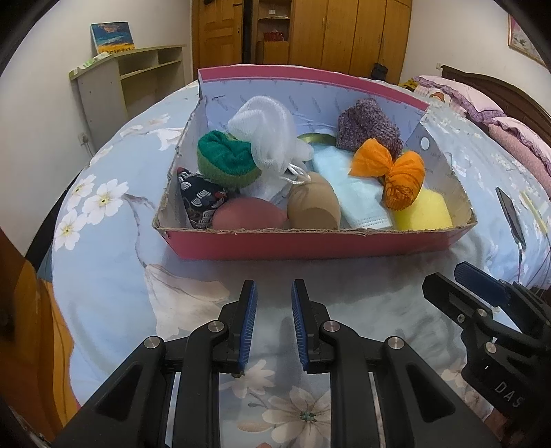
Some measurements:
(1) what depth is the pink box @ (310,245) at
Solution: Approximately 13.7 cm
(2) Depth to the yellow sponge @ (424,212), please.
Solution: Approximately 16.5 cm
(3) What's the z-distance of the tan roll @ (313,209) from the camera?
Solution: Approximately 14.3 cm
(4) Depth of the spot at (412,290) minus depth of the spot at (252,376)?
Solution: Approximately 3.5 cm
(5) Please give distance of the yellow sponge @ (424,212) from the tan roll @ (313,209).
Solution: Approximately 11.7 cm
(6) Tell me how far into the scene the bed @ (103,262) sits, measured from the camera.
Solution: Approximately 13.9 cm
